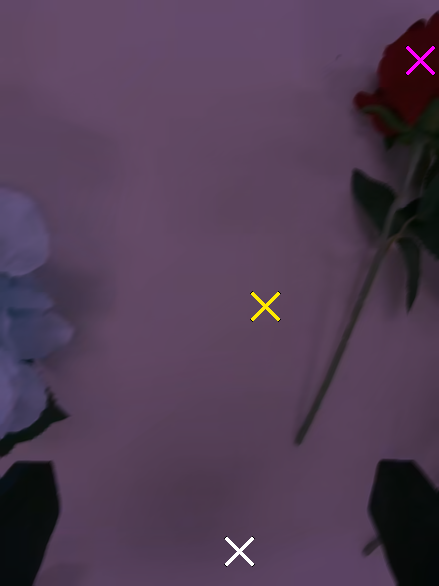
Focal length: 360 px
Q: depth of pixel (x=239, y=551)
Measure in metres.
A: 0.30 m.
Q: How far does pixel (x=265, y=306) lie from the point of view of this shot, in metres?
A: 0.27 m.
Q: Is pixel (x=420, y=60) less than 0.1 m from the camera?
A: No.
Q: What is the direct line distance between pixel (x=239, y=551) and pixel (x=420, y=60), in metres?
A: 0.38 m.
